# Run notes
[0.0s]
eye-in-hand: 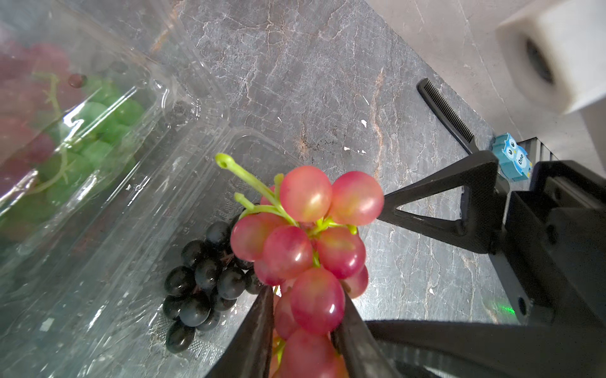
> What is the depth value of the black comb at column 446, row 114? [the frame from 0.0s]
33.2 centimetres
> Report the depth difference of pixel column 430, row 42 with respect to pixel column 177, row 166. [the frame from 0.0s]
20.7 centimetres
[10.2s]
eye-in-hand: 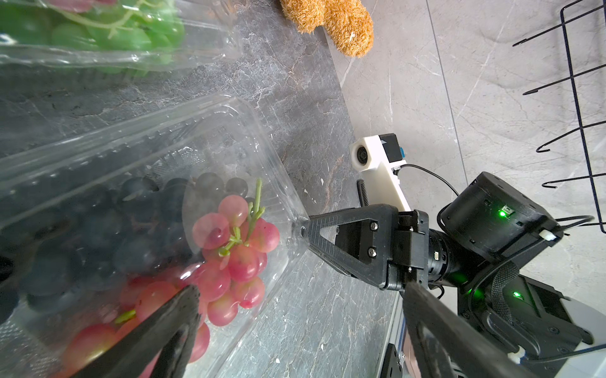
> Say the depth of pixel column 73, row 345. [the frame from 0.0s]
13.8 centimetres
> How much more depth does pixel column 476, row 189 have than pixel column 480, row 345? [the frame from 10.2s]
12.5 centimetres
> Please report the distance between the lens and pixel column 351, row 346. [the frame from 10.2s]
31.6 centimetres
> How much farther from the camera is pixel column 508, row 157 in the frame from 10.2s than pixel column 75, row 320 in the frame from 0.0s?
26.0 centimetres
